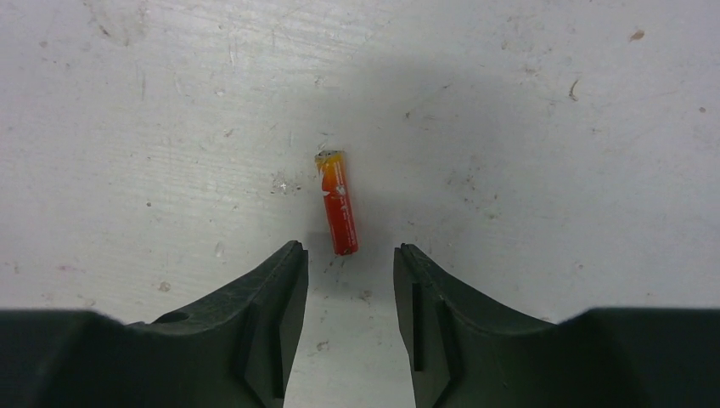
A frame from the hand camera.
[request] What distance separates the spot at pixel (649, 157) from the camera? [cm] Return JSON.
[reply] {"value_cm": 15.2}
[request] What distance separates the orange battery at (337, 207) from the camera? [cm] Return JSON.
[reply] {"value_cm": 14.7}
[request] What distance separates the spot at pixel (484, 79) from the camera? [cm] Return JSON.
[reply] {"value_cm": 14.2}
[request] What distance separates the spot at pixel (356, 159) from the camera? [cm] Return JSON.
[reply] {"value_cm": 15.0}
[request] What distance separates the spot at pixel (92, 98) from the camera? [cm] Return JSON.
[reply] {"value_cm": 14.1}
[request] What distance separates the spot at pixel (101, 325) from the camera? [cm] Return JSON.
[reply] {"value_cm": 3.4}
